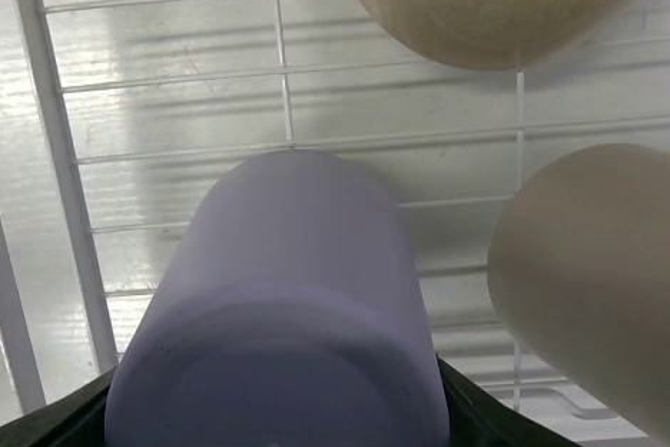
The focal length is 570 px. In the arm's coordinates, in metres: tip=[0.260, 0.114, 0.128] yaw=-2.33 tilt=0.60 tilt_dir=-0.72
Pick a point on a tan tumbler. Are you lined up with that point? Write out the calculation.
Tan tumbler: at (622, 257)
Where the gripper would land if lowered vertically: (287, 370)
Gap right in the picture ≈ 0.085 m
Gap up in the picture ≈ 0.030 m
Picture right, in the arm's axes = (cos(yaw), sin(yaw)) = (cos(-2.33), sin(-2.33)) = (-0.688, -0.725)
Picture up, in the arm's axes = (-sin(yaw), cos(yaw)) = (0.725, -0.688)
Move = gap right × picture right + gap up × picture up = 0.085 × (-0.688, -0.725) + 0.030 × (0.725, -0.688) = (-0.037, -0.082) m
Goal = tip + move = (0.260, 0.114) + (-0.037, -0.082) = (0.223, 0.032) m
Length of the move = √((-0.037)² + (-0.082)²) = 0.090 m
Lined up (within 0.02 m)? 0.090 ≥ 0.02, so no
